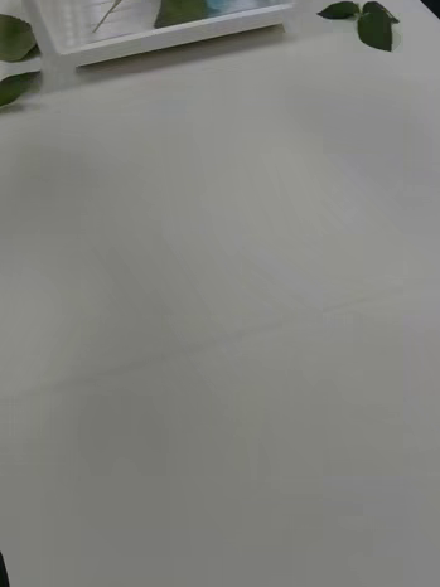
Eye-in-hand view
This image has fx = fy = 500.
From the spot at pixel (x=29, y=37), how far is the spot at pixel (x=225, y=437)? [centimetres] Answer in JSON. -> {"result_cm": 66.7}
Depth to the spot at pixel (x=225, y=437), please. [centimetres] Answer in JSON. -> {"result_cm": 39.3}
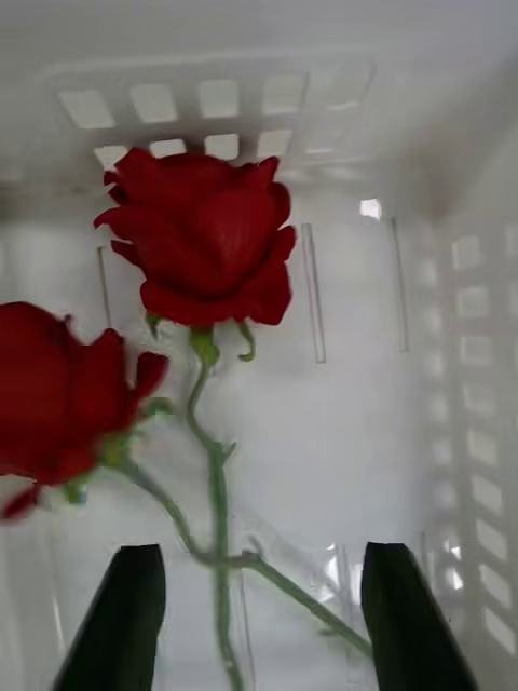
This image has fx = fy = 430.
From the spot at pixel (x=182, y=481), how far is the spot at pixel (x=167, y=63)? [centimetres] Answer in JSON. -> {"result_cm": 19.2}
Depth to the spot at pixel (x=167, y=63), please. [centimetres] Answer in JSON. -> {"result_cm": 13.7}
